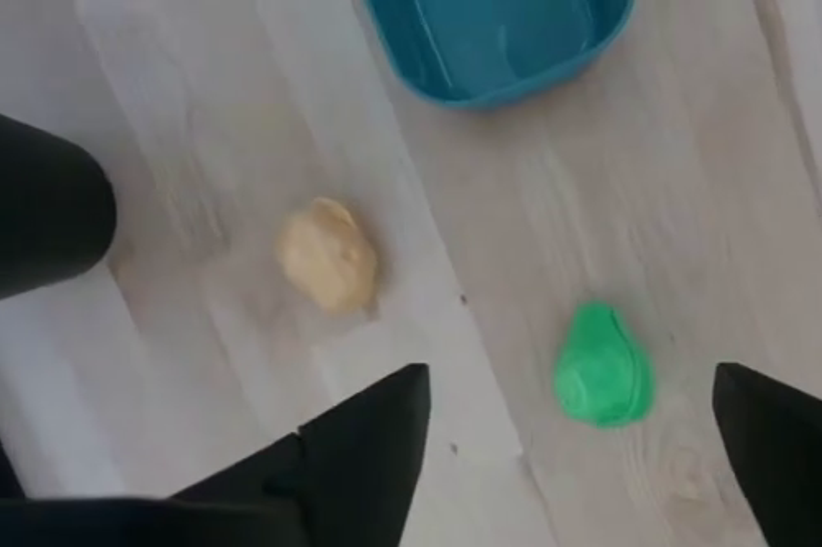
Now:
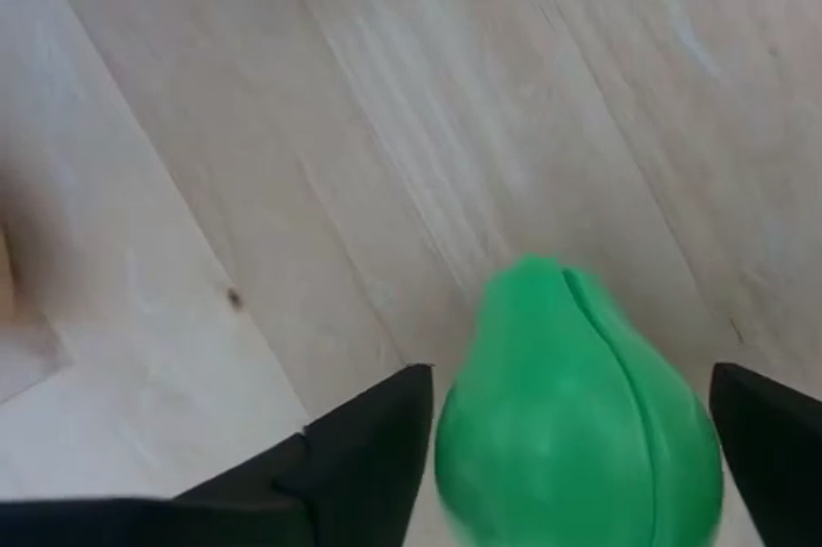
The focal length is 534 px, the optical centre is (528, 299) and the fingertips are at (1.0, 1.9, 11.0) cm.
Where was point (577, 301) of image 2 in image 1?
[615, 329]
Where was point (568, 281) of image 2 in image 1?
[611, 320]
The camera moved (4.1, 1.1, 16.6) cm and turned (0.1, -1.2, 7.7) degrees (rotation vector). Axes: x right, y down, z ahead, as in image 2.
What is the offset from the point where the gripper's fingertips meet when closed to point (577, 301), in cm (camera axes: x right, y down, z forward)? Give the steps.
Match in image 1: (615, 329)
Lens distortion: small
Corrected for the turn = (615, 329) rotated by (-0.1, 1.2, -7.7) degrees = (630, 317)
Disparity in x = 630 - 577 = 53 px
Pixels from centre = 630 - 528 = 102 px
Depth = (focal length * move right - pixels from centre * move ahead) / disparity = (534 * 4.1 - 102 * 16.6) / 53 = (2189.4 - 1693.2) / 53 = 496.2 / 53 = 9.4 cm
Right of the camera = (x - centre x) * depth / focal length = (577 - 528) * 9.4 / 534 = 0.9 cm
Down from the camera = (y - centre y) * depth / focal length = (301 - 299) * 9.4 / 534 = 0.0 cm
From the fingertips = (right, down, depth) - fingertips = (0.9, 0.0, 9.4) - (1.0, 1.9, 11.0) = (-0.1, -1.9, -1.6) cm
If I closed now, would that point be between the fingertips? no
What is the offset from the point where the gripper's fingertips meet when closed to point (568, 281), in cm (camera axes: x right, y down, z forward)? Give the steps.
Match in image 1: (611, 320)
Lens distortion: small
Corrected for the turn = (611, 320) rotated by (-0.1, 1.2, -7.7) degrees = (625, 309)
Disparity in x = 625 - 568 = 57 px
Pixels from centre = 625 - 528 = 97 px
Depth = (focal length * move right - pixels from centre * move ahead) / disparity = (534 * 4.1 - 97 * 16.6) / 57 = (2189.4 - 1610.2) / 57 = 579.2 / 57 = 10.2 cm
Right of the camera = (x - centre x) * depth / focal length = (568 - 528) * 10.2 / 534 = 0.8 cm
Down from the camera = (y - centre y) * depth / focal length = (281 - 299) * 10.2 / 534 = -0.3 cm
From the fingertips = (right, down, depth) - fingertips = (0.8, -0.3, 10.2) - (1.0, 1.9, 11.0) = (-0.2, -2.2, -0.8) cm
If I closed now, would that point be between the fingertips? no
